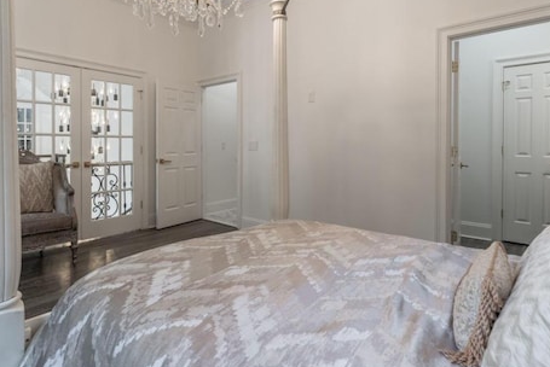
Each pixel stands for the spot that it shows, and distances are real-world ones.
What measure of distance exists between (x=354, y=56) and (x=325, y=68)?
0.33m

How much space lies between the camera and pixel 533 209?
13.1ft

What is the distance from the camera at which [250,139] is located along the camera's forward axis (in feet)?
14.7

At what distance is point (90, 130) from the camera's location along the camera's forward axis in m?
3.91

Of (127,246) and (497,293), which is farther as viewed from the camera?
(127,246)

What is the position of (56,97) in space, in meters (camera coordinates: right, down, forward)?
(-2.33, -0.92, 3.61)

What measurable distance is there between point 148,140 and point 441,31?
3.43 meters

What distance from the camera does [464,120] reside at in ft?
14.4

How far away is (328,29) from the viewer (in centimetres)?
368

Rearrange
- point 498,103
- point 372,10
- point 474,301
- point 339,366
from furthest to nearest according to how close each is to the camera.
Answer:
point 498,103 → point 372,10 → point 474,301 → point 339,366

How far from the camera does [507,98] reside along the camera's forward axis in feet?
13.4

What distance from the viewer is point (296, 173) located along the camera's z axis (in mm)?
4059

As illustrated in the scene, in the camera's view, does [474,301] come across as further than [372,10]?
No

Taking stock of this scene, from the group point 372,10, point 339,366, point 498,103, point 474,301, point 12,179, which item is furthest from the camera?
point 498,103

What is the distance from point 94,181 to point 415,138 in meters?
3.42

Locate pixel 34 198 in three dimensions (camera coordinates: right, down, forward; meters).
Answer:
(-2.24, 0.14, 3.19)

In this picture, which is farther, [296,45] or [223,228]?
[223,228]

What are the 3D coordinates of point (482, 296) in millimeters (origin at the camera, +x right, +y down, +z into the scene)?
(455, 247, 841)

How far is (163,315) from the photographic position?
0.90 metres

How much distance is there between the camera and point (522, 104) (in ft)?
13.2

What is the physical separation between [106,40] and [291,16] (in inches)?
84.4

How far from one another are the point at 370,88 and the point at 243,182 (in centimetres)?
195

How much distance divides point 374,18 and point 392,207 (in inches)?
69.6
